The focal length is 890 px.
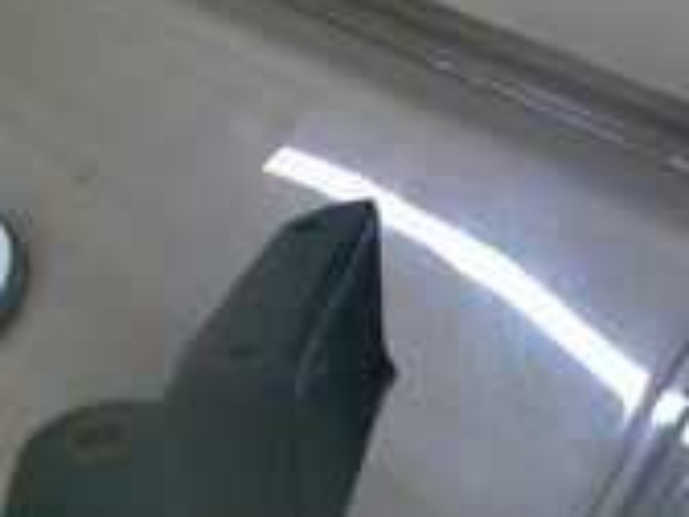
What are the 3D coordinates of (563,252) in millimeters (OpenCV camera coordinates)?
(40, -1, 160)

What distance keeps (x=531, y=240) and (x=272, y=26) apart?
0.086 m

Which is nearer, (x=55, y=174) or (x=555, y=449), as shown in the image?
(x=555, y=449)

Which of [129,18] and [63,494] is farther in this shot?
[129,18]

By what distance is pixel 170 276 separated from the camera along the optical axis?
0.190 metres

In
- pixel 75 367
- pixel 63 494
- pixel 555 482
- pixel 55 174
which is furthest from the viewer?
pixel 55 174

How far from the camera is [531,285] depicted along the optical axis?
0.160 metres

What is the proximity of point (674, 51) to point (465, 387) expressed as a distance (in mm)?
69

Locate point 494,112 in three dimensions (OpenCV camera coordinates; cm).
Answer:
(3.1, -3.0, 17.9)

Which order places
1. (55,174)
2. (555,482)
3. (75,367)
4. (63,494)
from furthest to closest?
(55,174), (75,367), (555,482), (63,494)

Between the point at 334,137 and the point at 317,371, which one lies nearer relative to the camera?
the point at 317,371

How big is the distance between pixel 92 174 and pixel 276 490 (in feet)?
0.490

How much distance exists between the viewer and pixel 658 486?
0.448ft

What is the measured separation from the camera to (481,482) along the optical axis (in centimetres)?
14.8

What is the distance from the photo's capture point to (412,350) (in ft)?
0.535

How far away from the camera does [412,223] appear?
0.572 feet

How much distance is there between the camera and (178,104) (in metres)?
0.211

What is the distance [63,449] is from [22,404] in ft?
0.412

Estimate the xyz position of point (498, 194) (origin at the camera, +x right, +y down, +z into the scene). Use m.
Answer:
(0.030, -0.012, 0.170)

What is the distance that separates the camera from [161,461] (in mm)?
69

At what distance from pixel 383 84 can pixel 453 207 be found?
0.118ft

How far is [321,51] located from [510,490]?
4.20 inches

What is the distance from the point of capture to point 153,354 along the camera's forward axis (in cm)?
18.3
